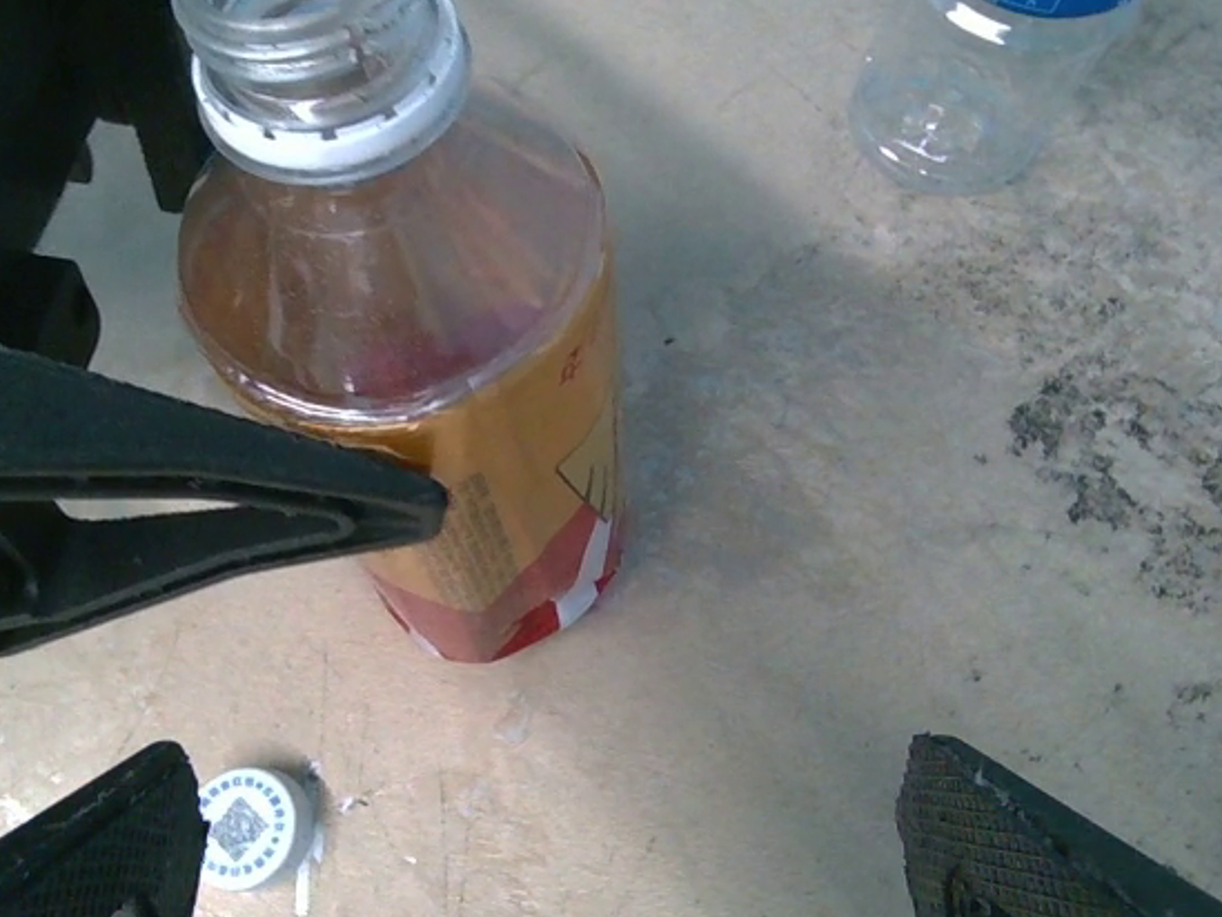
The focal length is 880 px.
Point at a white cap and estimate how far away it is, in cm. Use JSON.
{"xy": [257, 811], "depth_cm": 21.9}
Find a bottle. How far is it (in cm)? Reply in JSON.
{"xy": [399, 294], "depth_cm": 11.2}
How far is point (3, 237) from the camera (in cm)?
13.9
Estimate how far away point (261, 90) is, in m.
0.091
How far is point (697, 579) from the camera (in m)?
0.247
